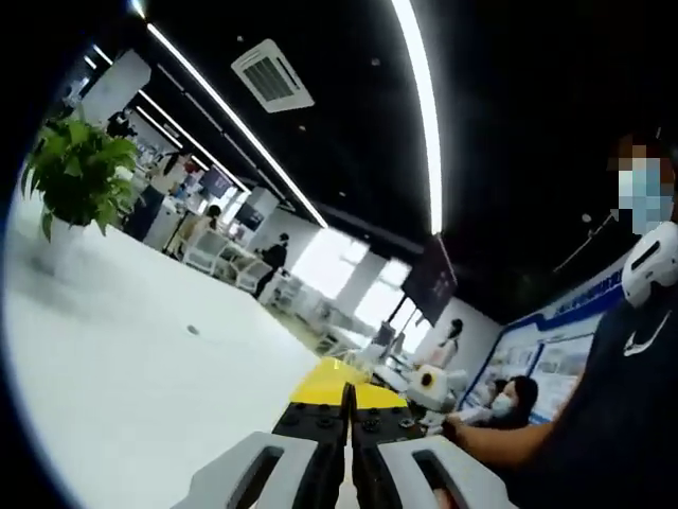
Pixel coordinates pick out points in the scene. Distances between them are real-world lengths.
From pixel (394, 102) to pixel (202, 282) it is 219.6cm.
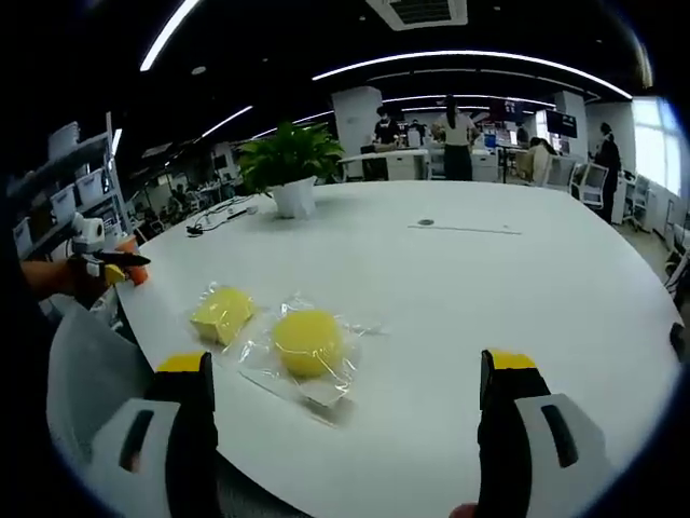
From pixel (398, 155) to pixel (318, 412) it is 316.2cm.
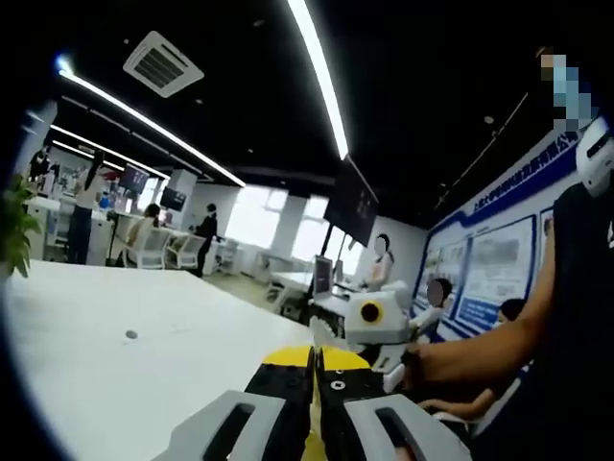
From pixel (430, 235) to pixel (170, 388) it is 465.5cm.
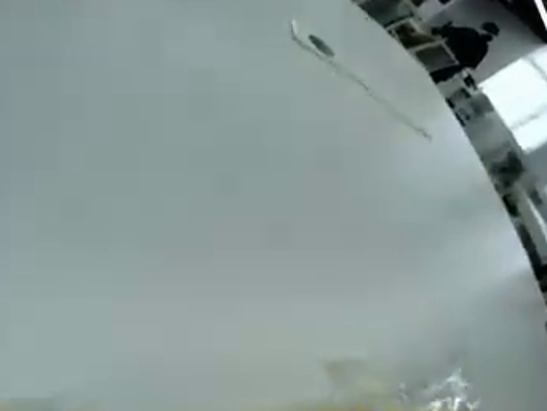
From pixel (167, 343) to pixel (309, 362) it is 6.8cm.
